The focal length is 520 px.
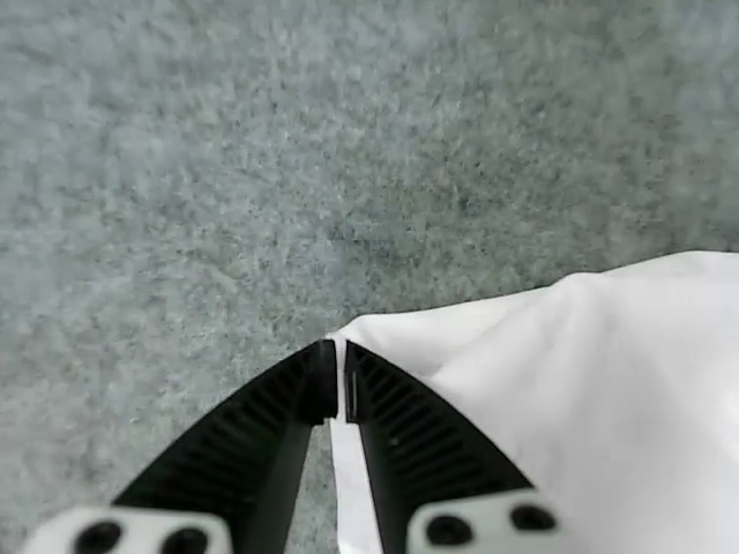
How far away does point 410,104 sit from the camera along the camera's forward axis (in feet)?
0.471

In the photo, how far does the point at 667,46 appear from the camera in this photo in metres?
0.145

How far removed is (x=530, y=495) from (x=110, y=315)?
0.117m

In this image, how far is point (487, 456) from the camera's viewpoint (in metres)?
0.089

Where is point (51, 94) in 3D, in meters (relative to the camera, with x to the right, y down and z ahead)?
(-0.079, -0.046, 0.138)

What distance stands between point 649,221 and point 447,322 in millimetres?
65

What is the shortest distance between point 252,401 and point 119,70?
9.4 centimetres

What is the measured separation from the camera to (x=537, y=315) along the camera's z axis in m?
0.142

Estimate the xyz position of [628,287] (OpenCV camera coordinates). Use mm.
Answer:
(74, 5, 143)

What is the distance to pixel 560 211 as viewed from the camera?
0.149 meters

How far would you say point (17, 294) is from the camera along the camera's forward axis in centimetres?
14.4

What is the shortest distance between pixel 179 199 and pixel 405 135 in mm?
64

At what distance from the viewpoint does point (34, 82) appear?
0.451 feet

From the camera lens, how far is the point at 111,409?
149 millimetres

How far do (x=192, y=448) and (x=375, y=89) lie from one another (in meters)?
0.101

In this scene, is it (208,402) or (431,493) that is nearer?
(431,493)

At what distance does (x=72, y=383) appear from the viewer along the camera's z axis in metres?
0.148

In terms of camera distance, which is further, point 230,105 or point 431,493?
point 230,105

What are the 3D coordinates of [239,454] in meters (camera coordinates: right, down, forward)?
(-0.020, 0.031, 0.090)

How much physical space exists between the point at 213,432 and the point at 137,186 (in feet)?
0.253
